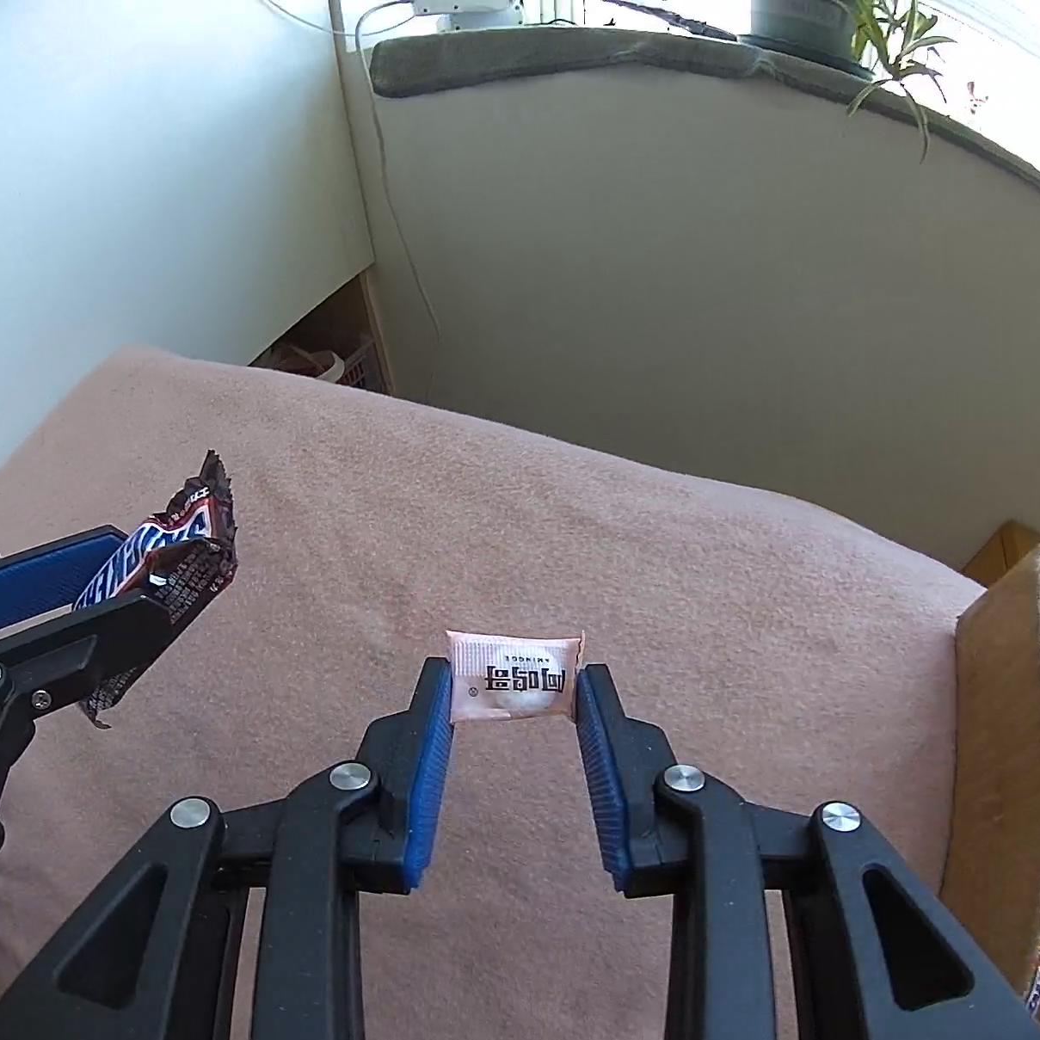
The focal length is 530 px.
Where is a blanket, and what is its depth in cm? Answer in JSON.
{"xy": [593, 532], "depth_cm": 21.0}
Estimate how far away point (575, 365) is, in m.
0.666
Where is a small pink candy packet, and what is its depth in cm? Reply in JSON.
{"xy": [513, 686], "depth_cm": 12.5}
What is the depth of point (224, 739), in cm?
16.7
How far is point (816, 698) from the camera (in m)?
0.161
